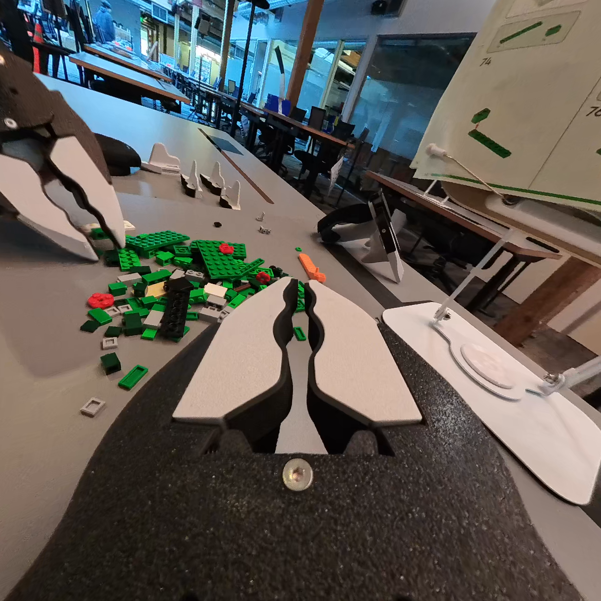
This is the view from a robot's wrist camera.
Taking depth into account, the instruction booklet at (x=520, y=97) and the white stand at (x=487, y=374) are 25.6 centimetres apart.
Taking depth into account, pixel (x=598, y=530) and pixel (x=581, y=233) are 21.9 centimetres apart.
Taking depth into account, pixel (x=143, y=29) and pixel (x=271, y=337) are 749.6 centimetres apart.
Taking depth into account, pixel (x=142, y=227) and pixel (x=45, y=376) are 20.7 centimetres apart.
Along the camera's viewing axis, the instruction booklet at (x=520, y=97) is 20.6 centimetres out.
The estimated depth of the white stand at (x=487, y=374) from the camera is 27.5 centimetres.
Pixel (x=581, y=233) lies at roughly 19.4 centimetres from the camera.
Depth comparison of pixel (x=598, y=530) and pixel (x=45, y=376): the farther is pixel (x=598, y=530).
